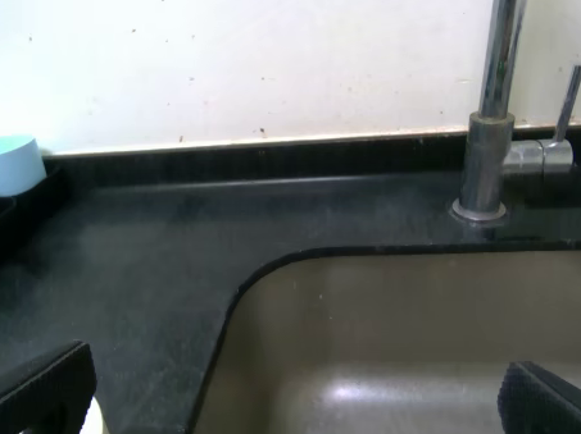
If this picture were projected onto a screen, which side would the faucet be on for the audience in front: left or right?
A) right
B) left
A) right
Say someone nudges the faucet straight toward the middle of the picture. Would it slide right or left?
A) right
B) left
B) left
